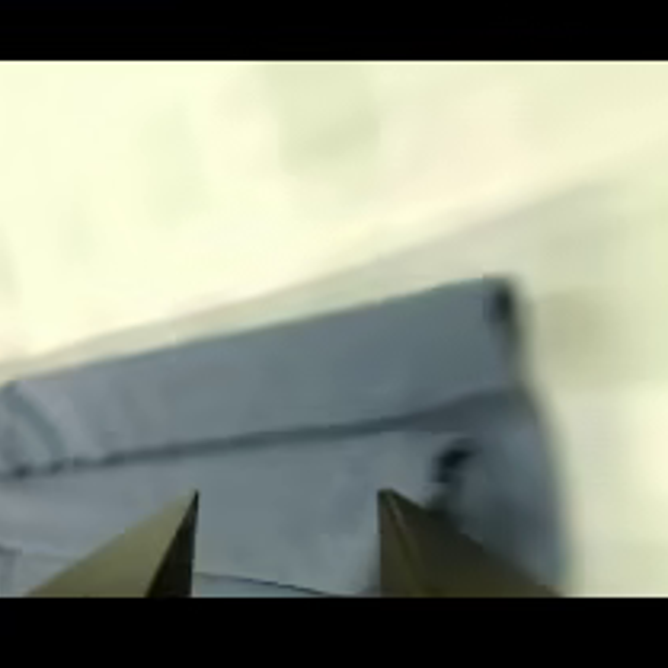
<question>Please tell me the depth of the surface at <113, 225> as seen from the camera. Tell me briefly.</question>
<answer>The surface at <113, 225> lies at roughly 0.320 m from the camera.</answer>
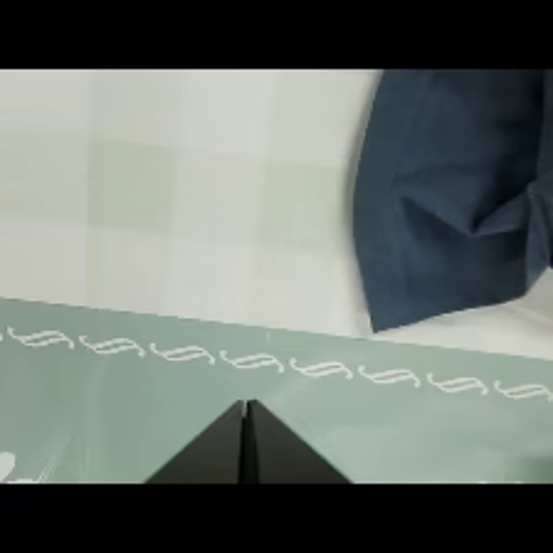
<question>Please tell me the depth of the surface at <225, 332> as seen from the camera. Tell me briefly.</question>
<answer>The surface at <225, 332> lies at roughly 0.298 m from the camera.</answer>
